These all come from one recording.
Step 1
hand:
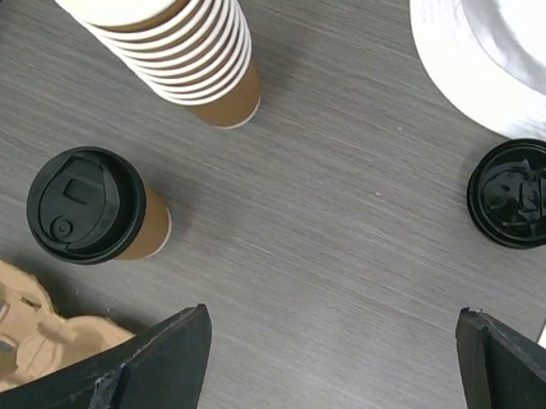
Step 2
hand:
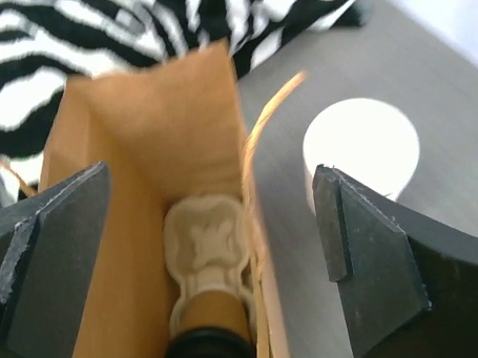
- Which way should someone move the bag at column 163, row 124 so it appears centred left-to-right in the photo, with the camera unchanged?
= right
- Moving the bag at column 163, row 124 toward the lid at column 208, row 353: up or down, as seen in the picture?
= down
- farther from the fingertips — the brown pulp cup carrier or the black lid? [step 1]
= brown pulp cup carrier
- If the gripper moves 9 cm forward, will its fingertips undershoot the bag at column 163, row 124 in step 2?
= Yes.
